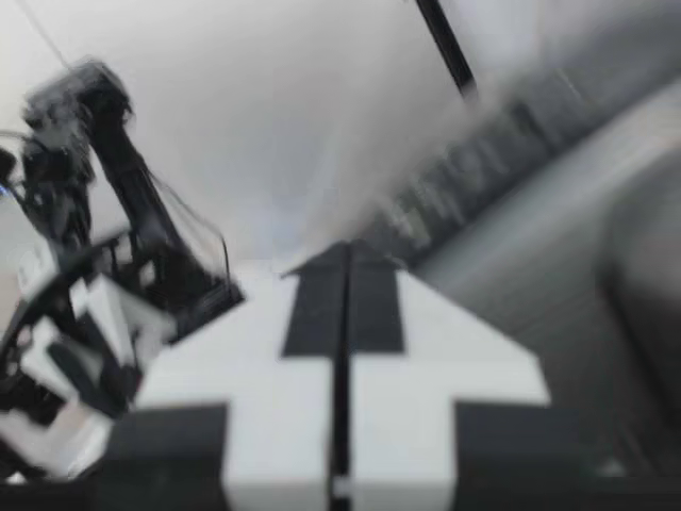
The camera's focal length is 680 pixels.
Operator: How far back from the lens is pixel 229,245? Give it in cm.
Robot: 99.3 centimeters
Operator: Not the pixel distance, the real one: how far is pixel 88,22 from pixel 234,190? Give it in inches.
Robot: 10.9 inches
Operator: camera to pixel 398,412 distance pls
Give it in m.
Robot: 0.065 meters
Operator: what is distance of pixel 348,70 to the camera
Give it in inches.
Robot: 33.8 inches
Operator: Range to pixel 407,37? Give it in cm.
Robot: 84.3 centimeters
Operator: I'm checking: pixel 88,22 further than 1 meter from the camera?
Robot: No
